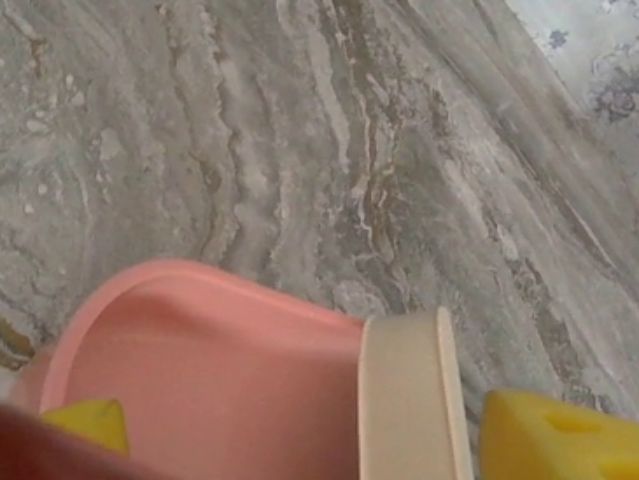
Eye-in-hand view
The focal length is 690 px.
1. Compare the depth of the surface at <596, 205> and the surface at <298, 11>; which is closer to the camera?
the surface at <298, 11>
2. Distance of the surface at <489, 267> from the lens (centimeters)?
approx. 30.3 cm
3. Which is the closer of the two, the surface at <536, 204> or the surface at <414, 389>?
the surface at <414, 389>
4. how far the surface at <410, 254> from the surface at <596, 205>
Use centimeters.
approx. 19.6 cm
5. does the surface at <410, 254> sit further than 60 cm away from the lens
no
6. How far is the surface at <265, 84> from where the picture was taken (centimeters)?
approx. 24.7 cm
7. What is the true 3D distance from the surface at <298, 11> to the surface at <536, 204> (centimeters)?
approx. 16.4 cm
